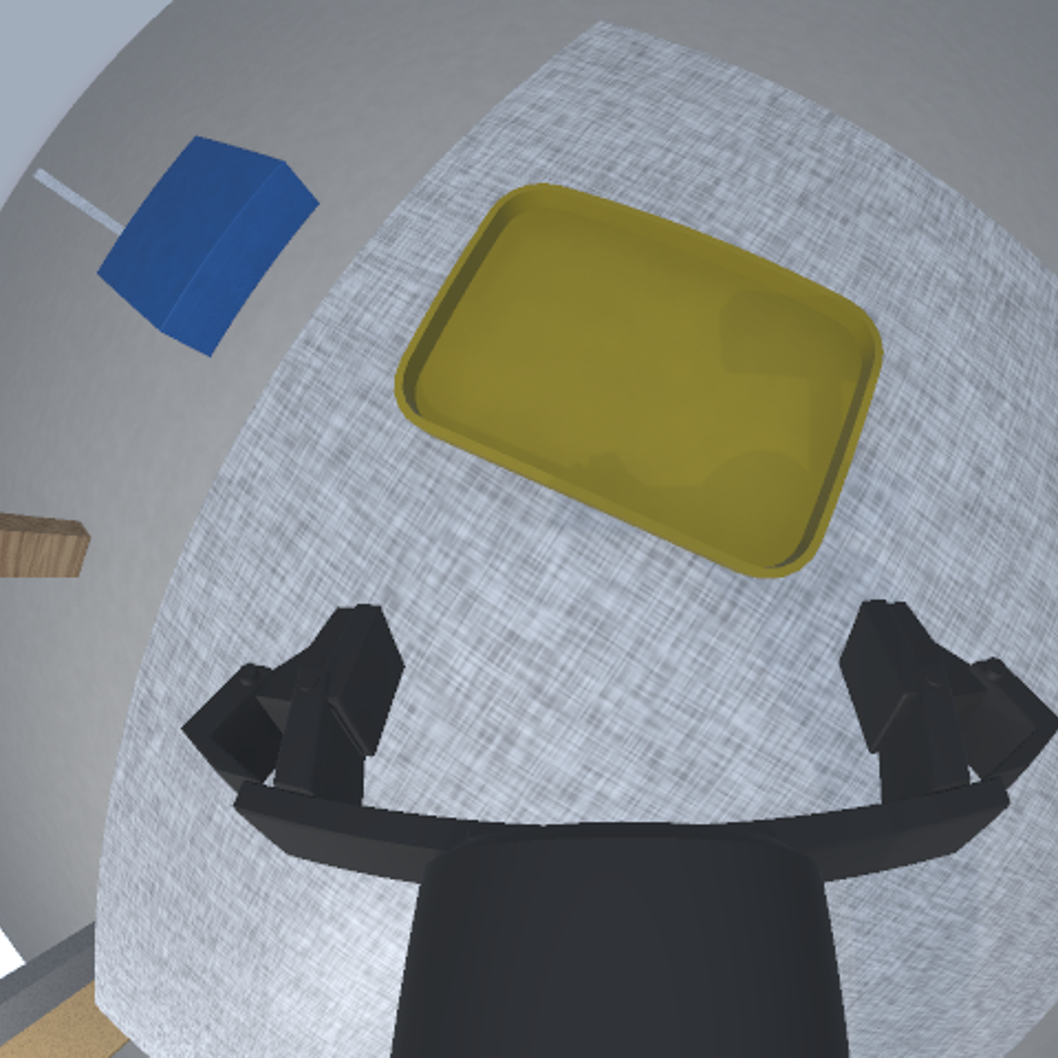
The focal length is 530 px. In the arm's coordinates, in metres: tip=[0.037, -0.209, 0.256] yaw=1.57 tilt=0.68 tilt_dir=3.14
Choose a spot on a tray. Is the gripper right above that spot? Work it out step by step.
Tray: pixel (649, 375)
Where the gripper would land, going straight down: (621, 592)
Gap right in the image ≈ 0.017 m
Gap up in the image ≈ 0.119 m
Image right, in the arm's axes = (cos(yaw), sin(yaw)) = (cos(1.57), sin(1.57)) = (0.001, 1.000)
Image up, in the arm's axes = (-sin(yaw), cos(yaw)) = (-1.000, 0.001)
Move = gap right * image right + gap up * image up = 0.017 * (0.001, 1.000) + 0.119 * (-1.000, 0.001) = (-0.119, 0.017) m
Target = tip + move = (0.037, -0.209) + (-0.119, 0.017) = (-0.082, -0.192) m
Length of the move = sqrt((-0.119)^2 + 0.017^2) = 0.120 m
Lined up (within 0.02 m)? 0.120 >= 0.02, so no
